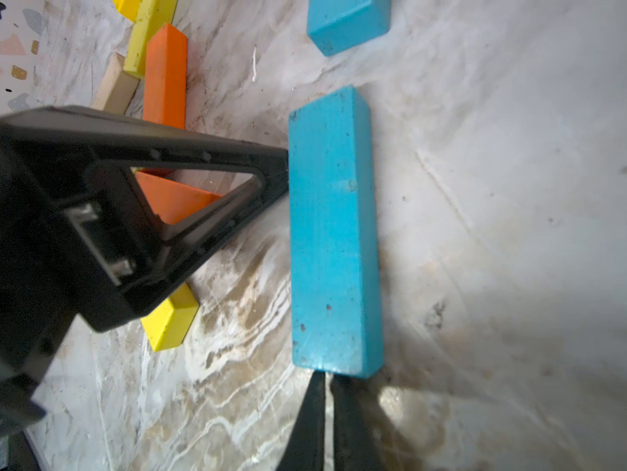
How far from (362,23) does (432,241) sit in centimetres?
7.8

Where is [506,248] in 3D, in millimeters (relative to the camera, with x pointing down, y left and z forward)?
(3, -54, 70)

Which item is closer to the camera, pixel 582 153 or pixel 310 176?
pixel 582 153

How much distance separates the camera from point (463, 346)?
0.075 metres

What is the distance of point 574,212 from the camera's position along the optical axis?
0.063m

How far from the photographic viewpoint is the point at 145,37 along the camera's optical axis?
0.202 meters

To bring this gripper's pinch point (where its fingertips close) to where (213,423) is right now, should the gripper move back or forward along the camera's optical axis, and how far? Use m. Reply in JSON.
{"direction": "forward", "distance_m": 0.042}

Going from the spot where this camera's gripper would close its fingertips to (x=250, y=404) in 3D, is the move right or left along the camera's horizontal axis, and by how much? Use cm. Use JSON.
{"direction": "left", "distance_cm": 3.6}

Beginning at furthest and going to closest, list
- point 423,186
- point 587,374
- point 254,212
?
1. point 254,212
2. point 423,186
3. point 587,374

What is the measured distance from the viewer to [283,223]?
0.121 meters

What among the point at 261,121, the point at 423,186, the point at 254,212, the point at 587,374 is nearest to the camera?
the point at 587,374

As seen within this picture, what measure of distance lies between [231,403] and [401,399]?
8.6 cm

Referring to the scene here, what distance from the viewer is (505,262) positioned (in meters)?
0.070

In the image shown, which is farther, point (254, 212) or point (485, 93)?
point (254, 212)

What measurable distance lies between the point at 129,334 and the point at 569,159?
25.6 centimetres

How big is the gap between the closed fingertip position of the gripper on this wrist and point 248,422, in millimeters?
55

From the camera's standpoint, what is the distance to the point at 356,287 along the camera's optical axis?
0.264ft

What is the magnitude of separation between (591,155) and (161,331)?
18.5cm

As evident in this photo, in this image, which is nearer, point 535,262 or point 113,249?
point 535,262

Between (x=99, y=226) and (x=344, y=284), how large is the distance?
0.078m

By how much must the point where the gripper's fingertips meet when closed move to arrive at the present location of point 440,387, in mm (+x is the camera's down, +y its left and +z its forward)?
(-7, -31, -18)

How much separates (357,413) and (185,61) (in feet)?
0.720

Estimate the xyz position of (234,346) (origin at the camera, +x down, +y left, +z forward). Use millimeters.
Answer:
(51, 38, 133)

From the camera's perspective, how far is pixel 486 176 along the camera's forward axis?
7.5 cm

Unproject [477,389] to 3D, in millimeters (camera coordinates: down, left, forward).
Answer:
(41, -47, 72)

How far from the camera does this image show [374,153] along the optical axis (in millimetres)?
96

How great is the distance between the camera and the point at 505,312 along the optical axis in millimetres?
69
